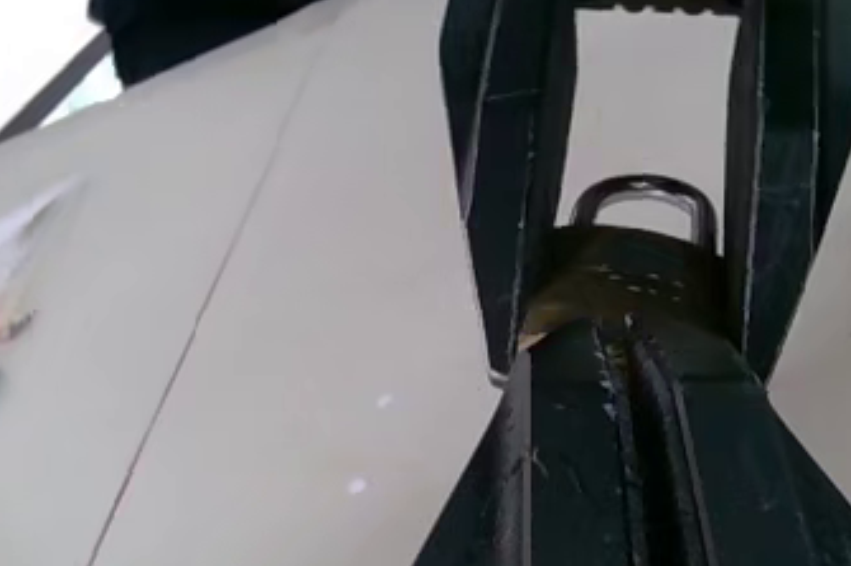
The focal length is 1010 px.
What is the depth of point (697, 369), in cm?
7.7
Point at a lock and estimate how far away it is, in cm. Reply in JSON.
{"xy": [608, 275], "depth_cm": 10.9}
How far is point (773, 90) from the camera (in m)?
0.116
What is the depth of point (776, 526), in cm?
6.4
